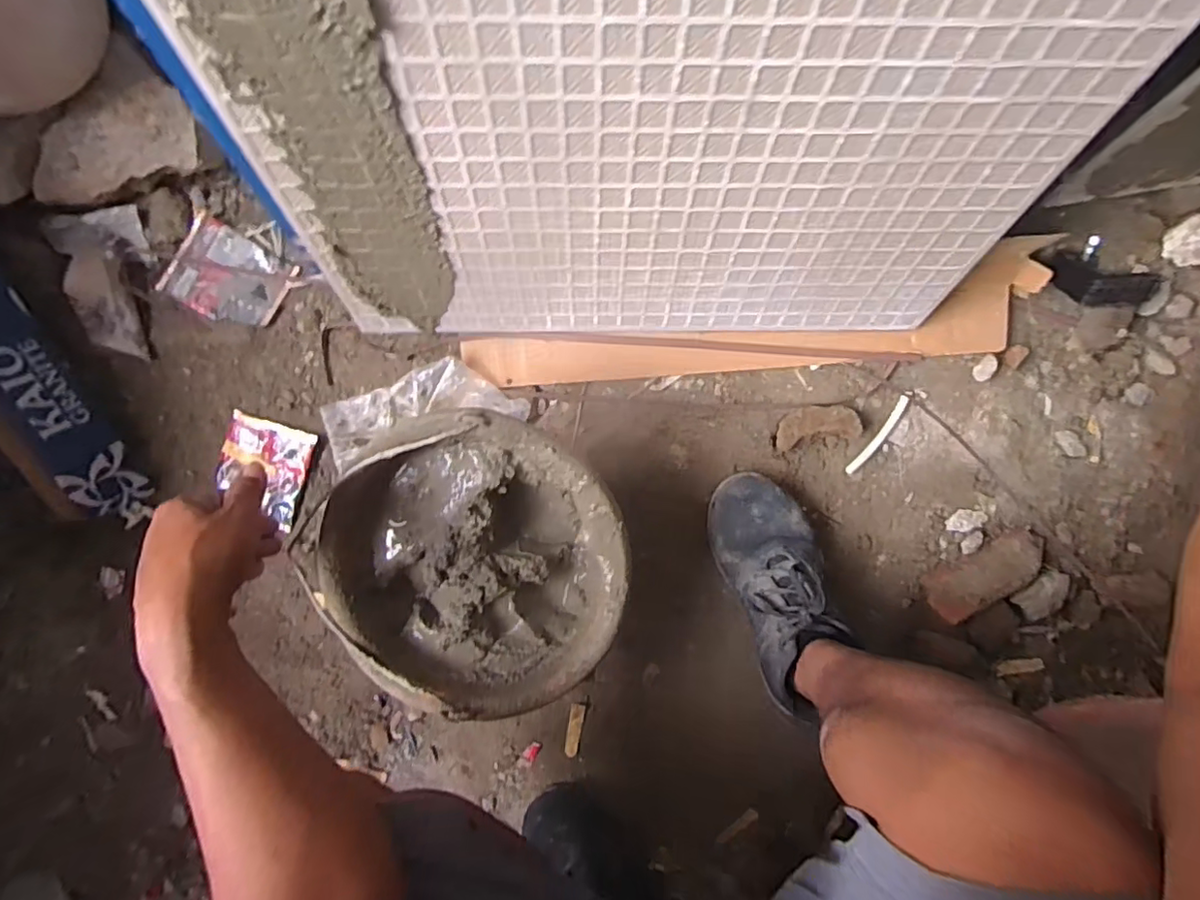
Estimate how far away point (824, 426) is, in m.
0.62
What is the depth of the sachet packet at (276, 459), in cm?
63.5
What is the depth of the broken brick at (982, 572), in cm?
65.5
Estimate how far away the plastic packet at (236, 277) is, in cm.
62.5
